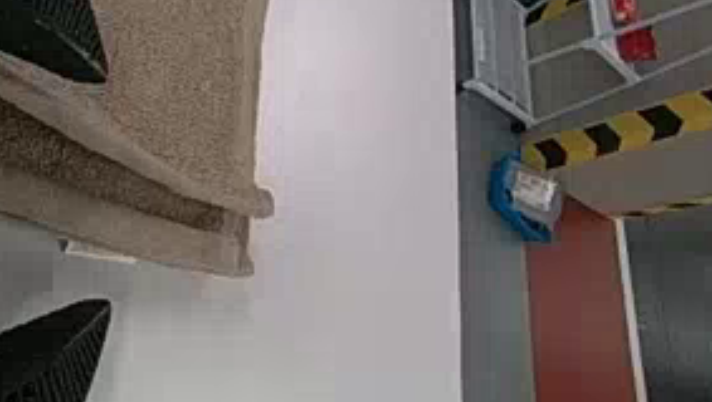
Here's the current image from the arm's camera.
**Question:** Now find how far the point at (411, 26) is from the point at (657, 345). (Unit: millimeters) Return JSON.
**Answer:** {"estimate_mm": 2908}

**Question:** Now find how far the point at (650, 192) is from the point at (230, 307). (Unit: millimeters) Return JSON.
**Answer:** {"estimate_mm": 2434}

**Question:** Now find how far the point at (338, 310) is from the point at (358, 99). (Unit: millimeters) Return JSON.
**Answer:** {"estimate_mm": 128}

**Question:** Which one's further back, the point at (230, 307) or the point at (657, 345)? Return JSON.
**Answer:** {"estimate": "point at (657, 345)"}

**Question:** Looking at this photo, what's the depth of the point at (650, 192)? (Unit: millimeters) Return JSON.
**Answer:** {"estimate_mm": 2324}

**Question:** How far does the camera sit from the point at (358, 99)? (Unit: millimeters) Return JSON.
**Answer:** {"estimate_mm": 331}

